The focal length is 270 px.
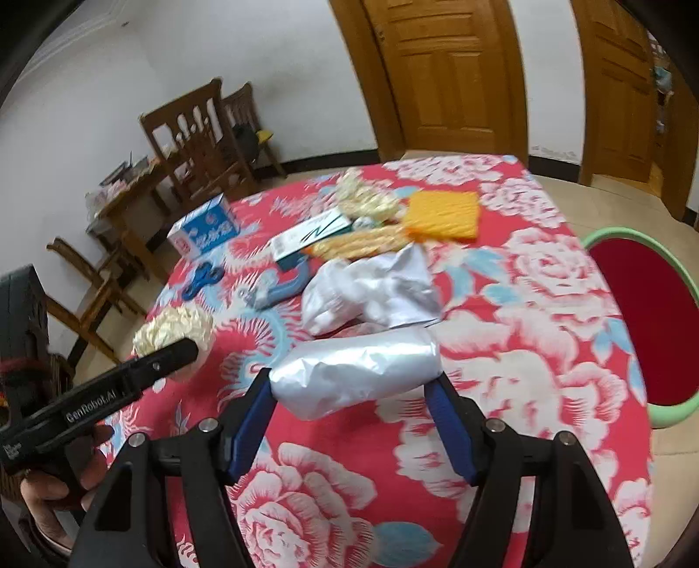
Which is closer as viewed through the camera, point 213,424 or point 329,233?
point 213,424

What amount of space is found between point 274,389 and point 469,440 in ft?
0.255

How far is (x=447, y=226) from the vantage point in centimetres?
23.1

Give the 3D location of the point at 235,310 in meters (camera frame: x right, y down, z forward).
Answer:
(-0.123, 0.007, 0.270)

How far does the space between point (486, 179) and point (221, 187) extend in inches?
45.65

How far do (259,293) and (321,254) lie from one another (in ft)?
0.244

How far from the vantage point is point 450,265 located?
223 millimetres

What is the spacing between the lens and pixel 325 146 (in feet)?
5.772

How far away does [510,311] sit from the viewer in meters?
0.177

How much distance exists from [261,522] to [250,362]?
0.136 meters

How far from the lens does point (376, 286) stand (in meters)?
0.184

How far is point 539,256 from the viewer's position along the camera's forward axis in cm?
19.9

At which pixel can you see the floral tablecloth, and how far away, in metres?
(524,393), 0.138 metres

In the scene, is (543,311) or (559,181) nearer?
(543,311)

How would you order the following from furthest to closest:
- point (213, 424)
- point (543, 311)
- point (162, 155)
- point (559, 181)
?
point (559, 181) → point (162, 155) → point (543, 311) → point (213, 424)

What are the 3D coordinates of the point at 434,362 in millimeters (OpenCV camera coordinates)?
(32, 22, 95)

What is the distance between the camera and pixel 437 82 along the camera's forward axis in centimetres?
122.1

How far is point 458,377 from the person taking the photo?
0.529ft
